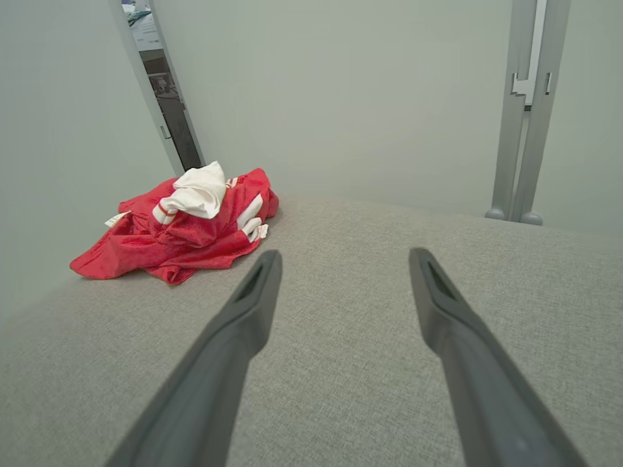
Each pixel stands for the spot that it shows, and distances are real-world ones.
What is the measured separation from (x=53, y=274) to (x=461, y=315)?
3.068ft

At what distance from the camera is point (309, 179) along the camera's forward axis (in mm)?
925

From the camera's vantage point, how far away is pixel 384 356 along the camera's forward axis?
232 millimetres

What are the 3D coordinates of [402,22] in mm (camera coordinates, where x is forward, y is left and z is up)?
(592, -172, 404)

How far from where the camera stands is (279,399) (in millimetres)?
223

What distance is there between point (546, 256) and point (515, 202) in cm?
38.2

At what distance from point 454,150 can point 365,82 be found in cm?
24.6

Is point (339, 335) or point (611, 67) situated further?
point (611, 67)

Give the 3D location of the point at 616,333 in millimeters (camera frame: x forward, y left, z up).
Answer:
(208, -218, -72)

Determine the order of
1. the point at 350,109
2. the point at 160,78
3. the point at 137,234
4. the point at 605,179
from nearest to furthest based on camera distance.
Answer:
the point at 137,234, the point at 605,179, the point at 350,109, the point at 160,78

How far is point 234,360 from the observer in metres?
0.07

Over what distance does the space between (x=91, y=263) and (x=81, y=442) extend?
270mm

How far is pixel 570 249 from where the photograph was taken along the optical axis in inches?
11.93

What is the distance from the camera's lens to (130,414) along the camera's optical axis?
24.5 cm

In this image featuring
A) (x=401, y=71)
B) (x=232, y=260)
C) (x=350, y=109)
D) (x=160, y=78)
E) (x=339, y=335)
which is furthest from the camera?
(x=160, y=78)

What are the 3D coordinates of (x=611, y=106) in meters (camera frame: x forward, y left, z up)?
(0.463, -0.479, 0.204)

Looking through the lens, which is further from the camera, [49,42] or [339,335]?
[49,42]

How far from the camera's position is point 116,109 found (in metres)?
0.79

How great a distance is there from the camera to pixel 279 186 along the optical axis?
1005 millimetres

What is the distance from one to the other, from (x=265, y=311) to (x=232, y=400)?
0.02 metres

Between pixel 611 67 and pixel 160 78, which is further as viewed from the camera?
pixel 160 78

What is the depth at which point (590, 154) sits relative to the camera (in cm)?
50.8

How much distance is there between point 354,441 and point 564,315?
0.18 m
